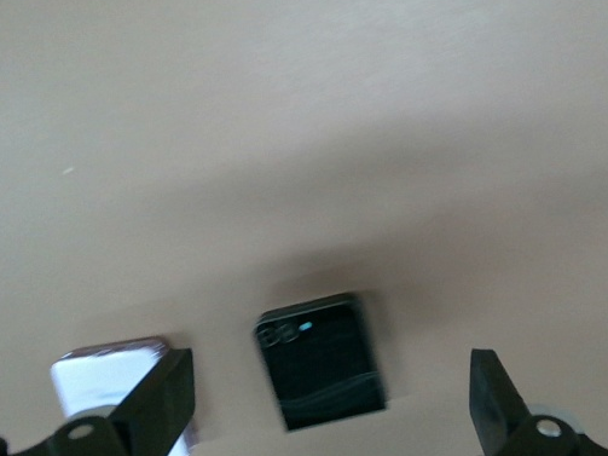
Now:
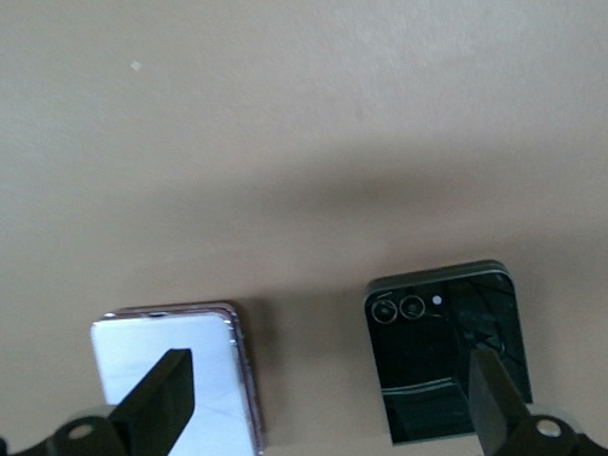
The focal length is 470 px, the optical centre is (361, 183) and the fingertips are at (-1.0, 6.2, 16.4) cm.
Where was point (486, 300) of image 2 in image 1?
[341, 323]
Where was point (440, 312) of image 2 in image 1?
[309, 334]
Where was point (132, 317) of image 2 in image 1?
[84, 356]
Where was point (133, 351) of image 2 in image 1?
[87, 381]
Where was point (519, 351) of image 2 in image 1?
[371, 358]
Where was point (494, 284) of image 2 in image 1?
[346, 311]
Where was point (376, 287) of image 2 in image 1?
[262, 319]
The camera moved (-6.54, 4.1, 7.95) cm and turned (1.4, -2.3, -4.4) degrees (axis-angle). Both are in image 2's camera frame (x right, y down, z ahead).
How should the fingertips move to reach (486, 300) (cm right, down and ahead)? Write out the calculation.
In image 1: (341, 323)
Lens distortion: small
With the camera's turn undone = (341, 323) rotated by (-1.4, 2.3, 4.4) degrees = (349, 334)
Parallax in x = 349 - 486 = -137 px
Pixels from centre = 349 - 361 = -12 px
Depth = (focal length * move right - pixels from centre * move ahead) / parallax = (470 * (-6.54) - (-12) * 7.95) / (-137) = (-3073.8 - (-95.4)) / (-137) = -2978.4 / (-137) = 21.7 cm
Right of the camera = (x - centre x) * depth / focal length = (486 - 361) * 21.7 / 470 = 5.8 cm
Down from the camera = (y - centre y) * depth / focal length = (300 - 183) * 21.7 / 470 = 5.4 cm
From the fingertips = (right, down, depth) - fingertips = (5.8, 5.4, 21.7) - (-1.0, 6.2, 16.4) = (6.8, -0.8, 5.3) cm
If I closed now, would that point be between the fingertips? no
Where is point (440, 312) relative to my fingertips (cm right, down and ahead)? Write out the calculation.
In image 1: (309, 334)
Lens distortion: small
With the camera's turn undone = (309, 334) rotated by (-1.4, 2.3, 4.4) degrees = (316, 342)
Parallax in x = 316 - 440 = -124 px
Pixels from centre = 316 - 361 = -45 px
Depth = (focal length * move right - pixels from centre * move ahead) / parallax = (470 * (-6.54) - (-45) * 7.95) / (-124) = (-3073.8 - (-357.75)) / (-124) = -2716.05 / (-124) = 21.9 cm
Right of the camera = (x - centre x) * depth / focal length = (440 - 361) * 21.9 / 470 = 3.7 cm
Down from the camera = (y - centre y) * depth / focal length = (312 - 183) * 21.9 / 470 = 6.0 cm
From the fingertips = (right, down, depth) - fingertips = (3.7, 6.0, 21.9) - (-1.0, 6.2, 16.4) = (4.7, -0.2, 5.5) cm
If I closed now, would that point be between the fingertips? no
